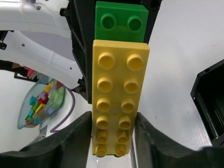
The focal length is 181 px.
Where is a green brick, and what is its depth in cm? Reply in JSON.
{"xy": [121, 22], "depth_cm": 10.6}
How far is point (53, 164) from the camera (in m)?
0.06
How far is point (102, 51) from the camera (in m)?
0.10
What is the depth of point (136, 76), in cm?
11.0
